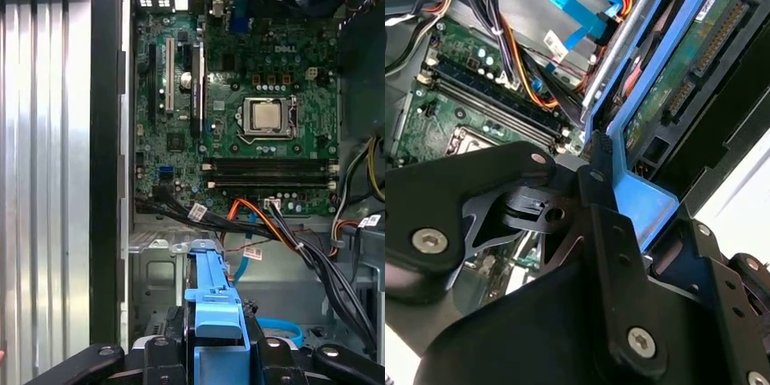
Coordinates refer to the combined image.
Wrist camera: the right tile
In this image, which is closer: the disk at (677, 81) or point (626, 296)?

Looks like point (626, 296).

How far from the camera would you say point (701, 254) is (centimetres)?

That's 10.9 cm.

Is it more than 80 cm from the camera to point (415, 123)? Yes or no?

No.

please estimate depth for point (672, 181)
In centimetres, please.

Its depth is about 13.9 cm.

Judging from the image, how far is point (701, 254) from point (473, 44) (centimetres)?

~31.9 cm

